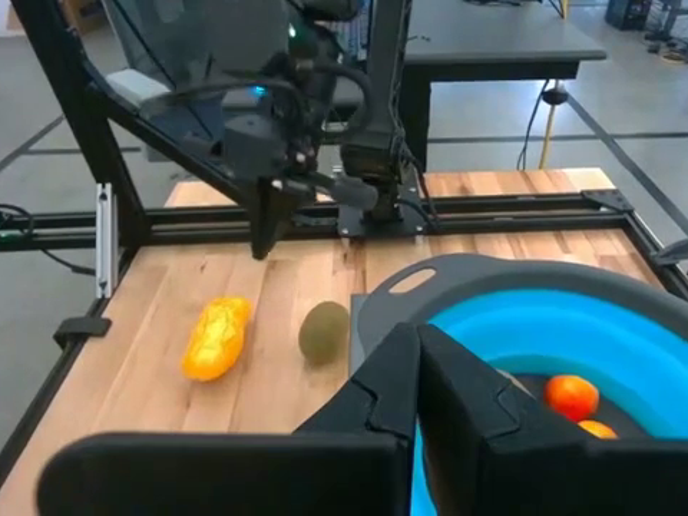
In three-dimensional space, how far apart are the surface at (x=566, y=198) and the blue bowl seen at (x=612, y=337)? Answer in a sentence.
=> distance from the surface at (x=566, y=198) to the blue bowl seen at (x=612, y=337) is roughly 502 mm
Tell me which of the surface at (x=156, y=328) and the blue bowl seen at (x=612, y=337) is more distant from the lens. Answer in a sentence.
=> Seen from the camera, of the surface at (x=156, y=328) and the blue bowl seen at (x=612, y=337) the further one is the surface at (x=156, y=328).
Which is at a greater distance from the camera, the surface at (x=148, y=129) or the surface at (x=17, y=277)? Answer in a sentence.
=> Between the surface at (x=17, y=277) and the surface at (x=148, y=129), the one that lies farther from the camera is the surface at (x=17, y=277).
